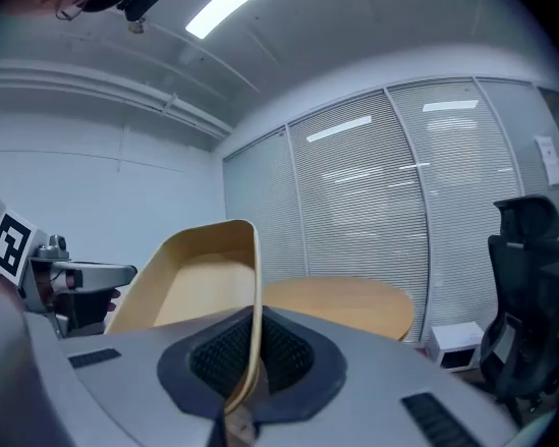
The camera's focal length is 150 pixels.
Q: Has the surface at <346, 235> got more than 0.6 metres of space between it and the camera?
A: Yes
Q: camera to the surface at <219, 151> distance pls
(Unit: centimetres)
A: 222.2 centimetres
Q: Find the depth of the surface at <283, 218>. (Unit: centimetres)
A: 165.2 centimetres
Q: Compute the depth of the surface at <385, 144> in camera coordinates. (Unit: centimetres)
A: 116.0 centimetres
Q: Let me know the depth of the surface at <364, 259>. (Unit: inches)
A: 48.9 inches
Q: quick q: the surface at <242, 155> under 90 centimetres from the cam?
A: No
